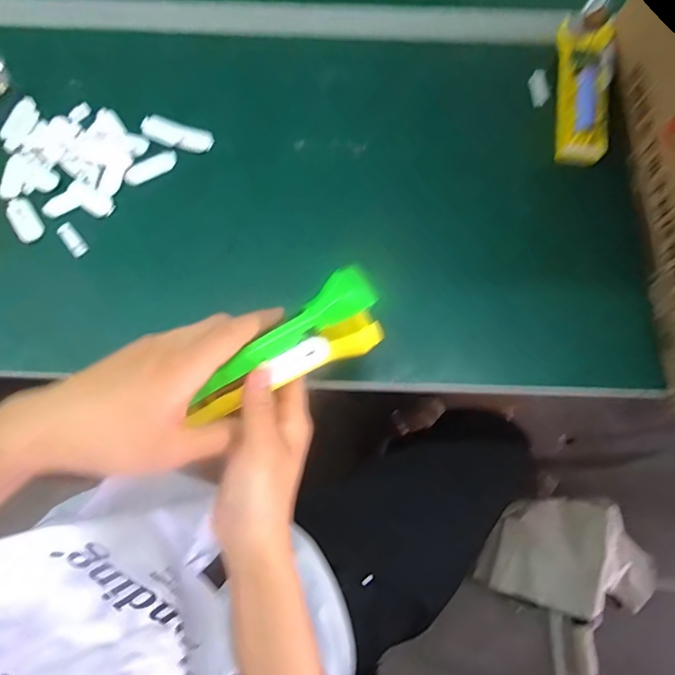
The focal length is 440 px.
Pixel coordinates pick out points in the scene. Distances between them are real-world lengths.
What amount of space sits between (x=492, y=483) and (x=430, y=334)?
21.8 cm

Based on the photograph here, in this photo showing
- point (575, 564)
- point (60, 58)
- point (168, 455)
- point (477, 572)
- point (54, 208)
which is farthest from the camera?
point (477, 572)

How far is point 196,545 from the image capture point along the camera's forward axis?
426mm

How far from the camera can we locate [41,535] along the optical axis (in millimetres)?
280

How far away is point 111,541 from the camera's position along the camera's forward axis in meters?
0.31

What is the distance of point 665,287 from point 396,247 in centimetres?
24.9

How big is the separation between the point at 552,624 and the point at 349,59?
110.7 cm

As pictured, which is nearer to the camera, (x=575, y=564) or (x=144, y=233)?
(x=144, y=233)

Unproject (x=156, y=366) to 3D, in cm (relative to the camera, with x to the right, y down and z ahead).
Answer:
(-10.7, 1.7, 25.7)

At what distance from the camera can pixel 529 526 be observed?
0.92 meters

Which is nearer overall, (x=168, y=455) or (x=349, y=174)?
(x=168, y=455)

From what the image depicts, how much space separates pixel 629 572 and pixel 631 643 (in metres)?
0.31

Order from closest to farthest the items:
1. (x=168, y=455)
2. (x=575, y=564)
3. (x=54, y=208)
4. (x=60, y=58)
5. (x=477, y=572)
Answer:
(x=168, y=455) → (x=54, y=208) → (x=60, y=58) → (x=575, y=564) → (x=477, y=572)

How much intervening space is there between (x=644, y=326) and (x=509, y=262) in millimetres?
137

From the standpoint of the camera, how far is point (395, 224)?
1.544ft

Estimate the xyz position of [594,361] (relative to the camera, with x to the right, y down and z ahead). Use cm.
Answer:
(24.5, 2.3, 41.5)

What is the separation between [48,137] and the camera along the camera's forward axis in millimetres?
449

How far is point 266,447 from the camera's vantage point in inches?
10.96

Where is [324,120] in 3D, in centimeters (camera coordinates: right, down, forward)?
(-1.4, -23.0, 46.1)

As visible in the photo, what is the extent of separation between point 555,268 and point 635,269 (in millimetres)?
70

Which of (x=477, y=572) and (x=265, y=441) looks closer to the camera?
(x=265, y=441)

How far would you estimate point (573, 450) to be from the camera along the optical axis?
777 mm

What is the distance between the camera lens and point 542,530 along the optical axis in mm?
899
